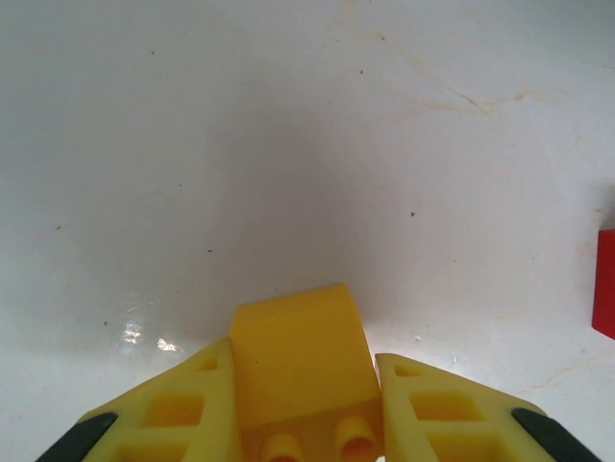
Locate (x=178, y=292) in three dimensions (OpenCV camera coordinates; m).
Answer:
(-0.035, 0.016, 0.101)

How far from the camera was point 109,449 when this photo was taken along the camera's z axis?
0.055 meters

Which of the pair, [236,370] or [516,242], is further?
[516,242]

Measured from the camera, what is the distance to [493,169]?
0.339ft

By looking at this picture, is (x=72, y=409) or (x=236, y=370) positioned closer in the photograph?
(x=236, y=370)

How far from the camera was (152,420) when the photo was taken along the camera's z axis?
0.066 m

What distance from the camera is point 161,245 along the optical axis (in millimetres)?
98

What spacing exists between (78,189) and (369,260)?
77 millimetres

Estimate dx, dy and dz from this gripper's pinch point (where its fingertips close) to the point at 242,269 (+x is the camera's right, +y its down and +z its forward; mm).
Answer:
(-19, -24, 8)

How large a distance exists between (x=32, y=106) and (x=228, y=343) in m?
0.073

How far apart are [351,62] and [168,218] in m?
0.061

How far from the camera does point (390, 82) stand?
0.096 meters

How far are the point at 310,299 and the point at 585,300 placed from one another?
87 mm

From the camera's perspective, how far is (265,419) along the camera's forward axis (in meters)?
0.077

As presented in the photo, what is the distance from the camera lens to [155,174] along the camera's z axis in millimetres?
94

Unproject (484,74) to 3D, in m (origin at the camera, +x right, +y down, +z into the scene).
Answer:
(0.046, -0.041, 0.098)

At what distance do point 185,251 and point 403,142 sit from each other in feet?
0.209

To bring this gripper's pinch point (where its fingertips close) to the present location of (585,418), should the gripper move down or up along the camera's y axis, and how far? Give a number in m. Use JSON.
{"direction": "down", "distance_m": 0.027}

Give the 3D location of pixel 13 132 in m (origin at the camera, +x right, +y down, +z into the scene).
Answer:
(-0.070, -0.023, 0.089)

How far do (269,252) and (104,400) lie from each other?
0.063 meters

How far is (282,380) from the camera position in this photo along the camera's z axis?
8.1 cm

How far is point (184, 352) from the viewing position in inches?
4.11

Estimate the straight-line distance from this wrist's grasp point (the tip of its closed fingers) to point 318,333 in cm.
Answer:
1.3

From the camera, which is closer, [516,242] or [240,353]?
[240,353]

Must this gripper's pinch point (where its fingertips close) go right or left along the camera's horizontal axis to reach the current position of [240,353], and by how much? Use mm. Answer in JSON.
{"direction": "left", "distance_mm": 17}
